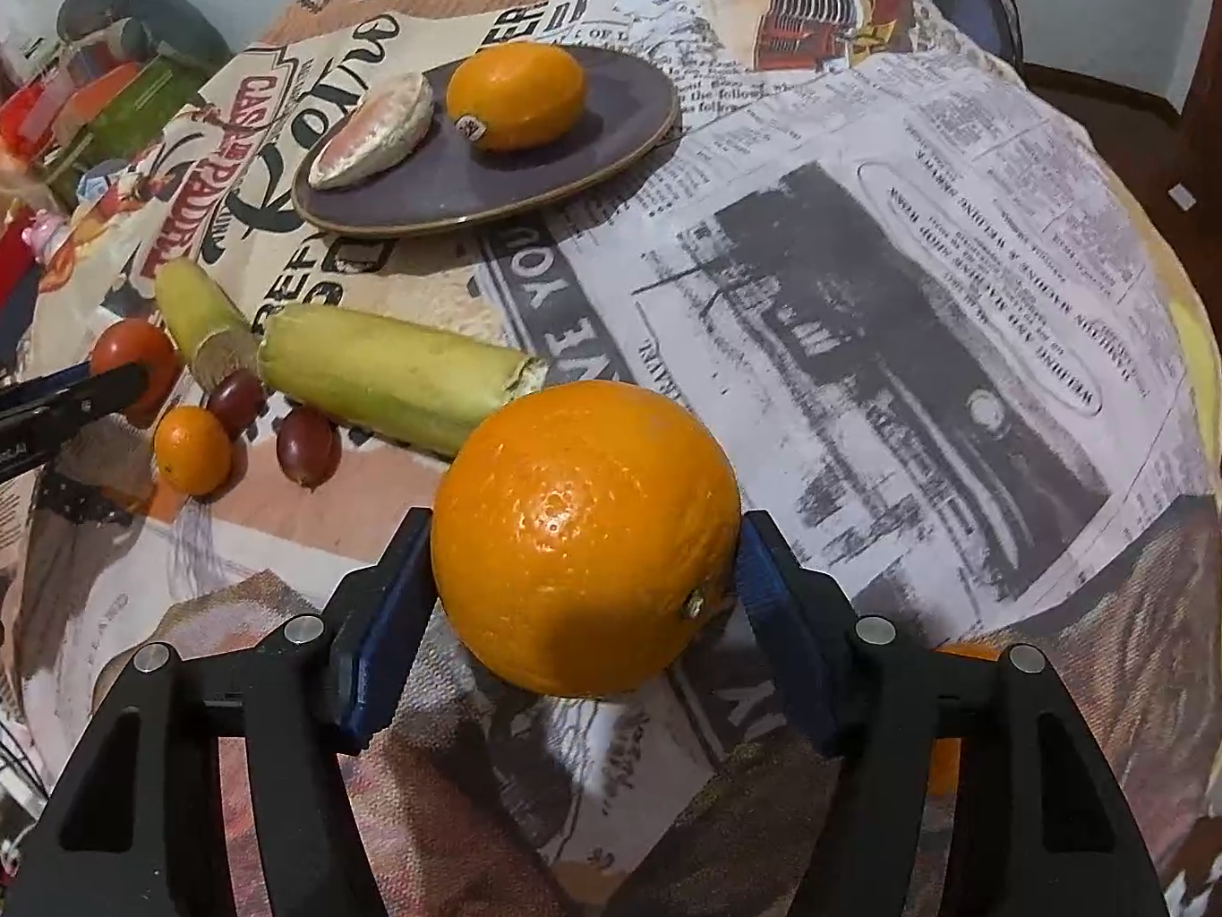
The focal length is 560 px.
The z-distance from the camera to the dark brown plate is 23.3 centimetres.
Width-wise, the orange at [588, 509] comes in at 5.8 centimetres.
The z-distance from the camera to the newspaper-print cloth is 14.9 centimetres.
